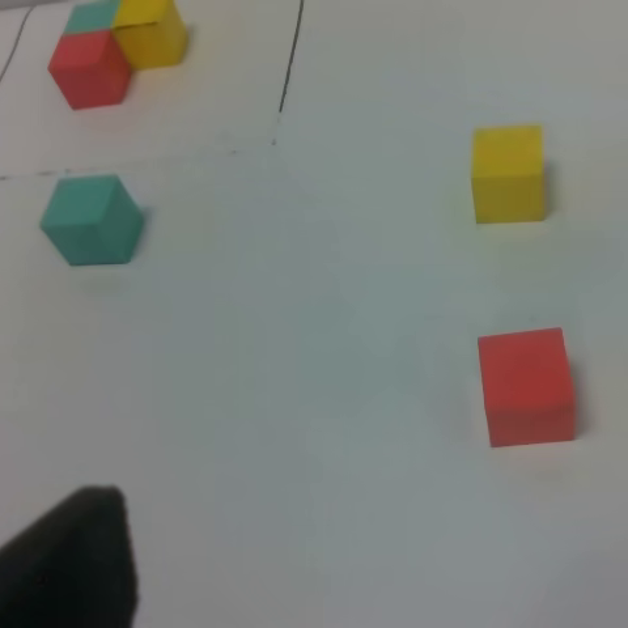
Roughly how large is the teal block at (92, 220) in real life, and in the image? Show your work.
Physical span ≈ 5.5 cm
Endpoints: (92, 177), (92, 264)
Apparent span = 264 - 177 = 87 px
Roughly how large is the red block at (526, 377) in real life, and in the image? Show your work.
Physical span ≈ 5.4 cm
Endpoints: (521, 332), (534, 442)
Apparent span = sqrt((534 - 521)^2 + (442 - 332)^2) = 111 px
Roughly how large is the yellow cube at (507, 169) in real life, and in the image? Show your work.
Physical span ≈ 5.4 cm
Endpoints: (506, 127), (509, 222)
Apparent span = sqrt((509 - 506)^2 + (222 - 127)^2) = 95 px
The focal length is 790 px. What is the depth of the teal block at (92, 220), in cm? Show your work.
Distance = focal length * physical span / apparent span = 790 * 5.5 / 87 = 49.9 cm
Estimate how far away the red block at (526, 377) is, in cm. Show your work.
Distance = focal length * physical span / apparent span = 790 * 5.4 / 111 = 38.4 cm
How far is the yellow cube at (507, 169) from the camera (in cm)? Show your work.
Distance = focal length * physical span / apparent span = 790 * 5.4 / 95 = 44.9 cm
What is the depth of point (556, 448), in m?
0.387
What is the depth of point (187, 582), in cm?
37.3
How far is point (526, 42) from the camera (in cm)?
58.6
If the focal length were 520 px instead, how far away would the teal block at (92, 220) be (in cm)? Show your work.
Distance = focal length * physical span / apparent span = 520 * 5.5 / 87 = 32.9 cm
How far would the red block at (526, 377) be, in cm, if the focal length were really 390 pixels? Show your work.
Distance = focal length * physical span / apparent span = 390 * 5.4 / 111 = 19.0 cm
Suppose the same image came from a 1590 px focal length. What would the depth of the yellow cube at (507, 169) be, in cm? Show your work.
Distance = focal length * physical span / apparent span = 1590 * 5.4 / 95 = 90.4 cm
